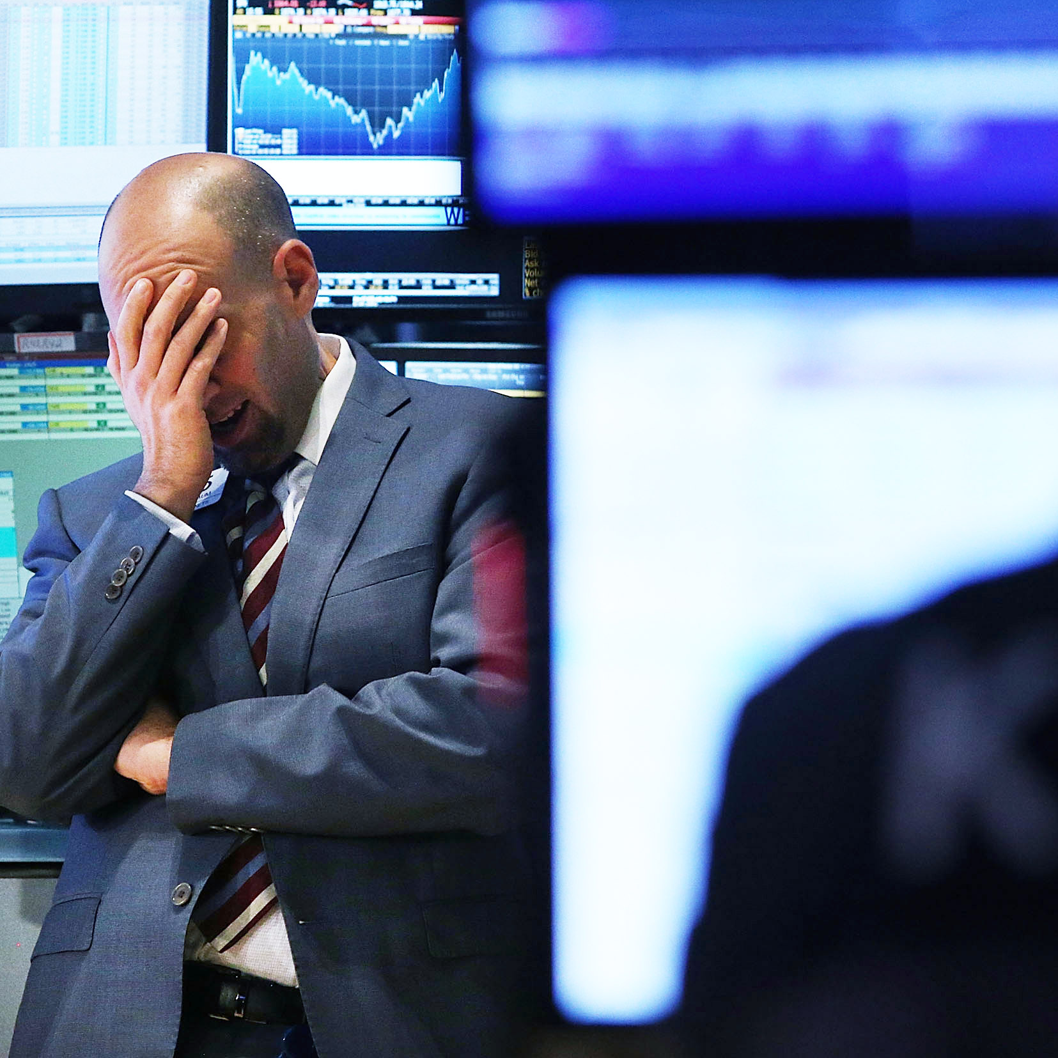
The camera is separated from the suit jacket lapel at pixel (x=334, y=516) by 1.92m.
The camera is separated from the white dress shirt by 1.98m.
The camera is separated from the computer monitor at pixel (x=780, y=531) by 1.03m.
The camera is separated from the red and white striped tie by 1.95m.
The camera is separated from the spot at pixel (x=653, y=325) by 1.01m.
The camera is separated from the spot at pixel (x=1018, y=126) by 1.02m.
